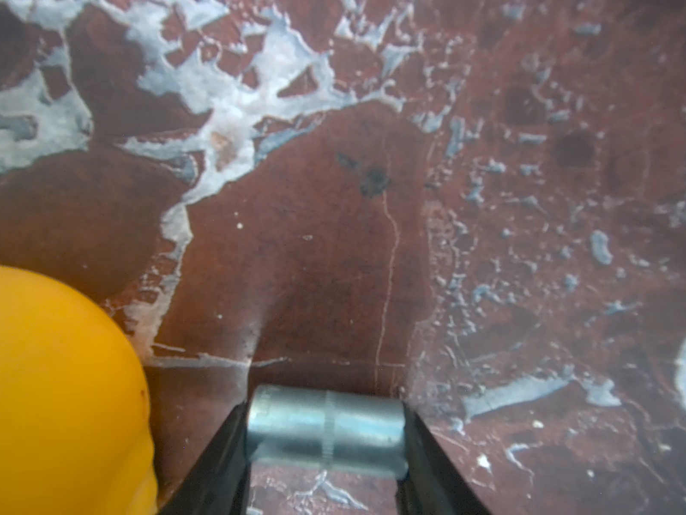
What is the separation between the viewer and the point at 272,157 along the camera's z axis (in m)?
0.080

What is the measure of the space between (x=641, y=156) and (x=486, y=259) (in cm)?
4.6

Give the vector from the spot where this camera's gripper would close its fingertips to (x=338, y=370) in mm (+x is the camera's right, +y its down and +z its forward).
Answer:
(5, -14, 2)

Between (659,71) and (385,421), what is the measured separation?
11.2cm

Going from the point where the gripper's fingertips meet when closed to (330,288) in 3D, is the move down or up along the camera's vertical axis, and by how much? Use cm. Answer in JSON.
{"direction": "up", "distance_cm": 4.0}

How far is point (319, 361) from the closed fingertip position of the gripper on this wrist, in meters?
0.017

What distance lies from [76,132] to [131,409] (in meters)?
0.076

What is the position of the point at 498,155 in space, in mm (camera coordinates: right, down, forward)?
(42, -26, 83)

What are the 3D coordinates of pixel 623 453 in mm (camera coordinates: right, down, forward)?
(95, 63, 108)

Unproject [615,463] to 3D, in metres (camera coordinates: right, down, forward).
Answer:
(0.094, 0.066, 0.109)

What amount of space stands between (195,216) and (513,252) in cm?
9.5

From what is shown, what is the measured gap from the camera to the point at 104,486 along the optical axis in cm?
6.7

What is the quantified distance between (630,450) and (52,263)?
0.661 ft

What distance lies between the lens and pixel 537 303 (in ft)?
0.307

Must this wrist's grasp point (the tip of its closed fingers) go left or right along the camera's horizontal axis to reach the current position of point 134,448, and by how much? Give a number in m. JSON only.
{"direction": "left", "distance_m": 0.053}

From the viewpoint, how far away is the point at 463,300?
3.65 inches

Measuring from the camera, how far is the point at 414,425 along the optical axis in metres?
0.083

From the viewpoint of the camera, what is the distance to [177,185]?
81 mm

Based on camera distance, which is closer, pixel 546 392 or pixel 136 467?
pixel 136 467

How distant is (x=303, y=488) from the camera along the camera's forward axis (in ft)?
0.361

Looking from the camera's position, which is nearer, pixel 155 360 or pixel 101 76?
pixel 101 76

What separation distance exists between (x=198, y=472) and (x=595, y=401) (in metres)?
0.122

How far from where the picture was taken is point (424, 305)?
0.305 feet

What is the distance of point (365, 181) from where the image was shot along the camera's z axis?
3.27 inches

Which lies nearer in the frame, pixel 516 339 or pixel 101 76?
pixel 101 76
